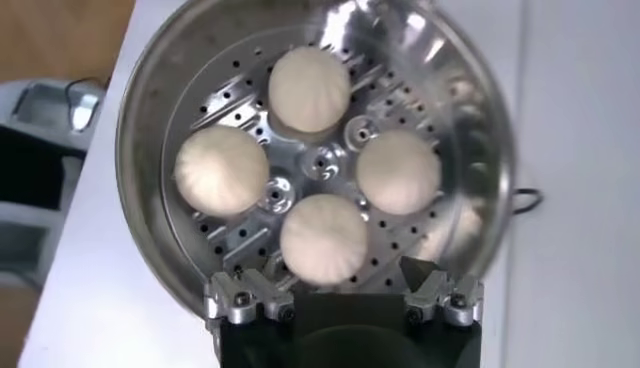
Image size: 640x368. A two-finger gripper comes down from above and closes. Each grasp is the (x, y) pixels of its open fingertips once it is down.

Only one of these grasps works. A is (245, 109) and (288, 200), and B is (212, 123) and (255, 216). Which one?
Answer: B

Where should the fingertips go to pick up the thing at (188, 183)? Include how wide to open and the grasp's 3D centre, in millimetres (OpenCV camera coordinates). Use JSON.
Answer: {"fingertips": [[220, 226], [230, 122]], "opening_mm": 90, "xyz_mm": [-84, -13, 282]}

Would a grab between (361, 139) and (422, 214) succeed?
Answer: Yes

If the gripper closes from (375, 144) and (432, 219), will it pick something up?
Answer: No

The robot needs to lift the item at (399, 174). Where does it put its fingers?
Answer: [[370, 132], [416, 218]]

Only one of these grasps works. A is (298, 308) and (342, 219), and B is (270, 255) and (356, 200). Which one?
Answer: B

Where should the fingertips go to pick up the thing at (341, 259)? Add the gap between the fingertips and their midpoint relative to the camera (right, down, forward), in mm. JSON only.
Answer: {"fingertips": [[319, 292], [324, 186]], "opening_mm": 90, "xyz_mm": [-2, 43, 284]}

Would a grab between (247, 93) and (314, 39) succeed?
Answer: No

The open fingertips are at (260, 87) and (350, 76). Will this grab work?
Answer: Yes

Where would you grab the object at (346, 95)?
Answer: [[260, 84], [355, 108]]

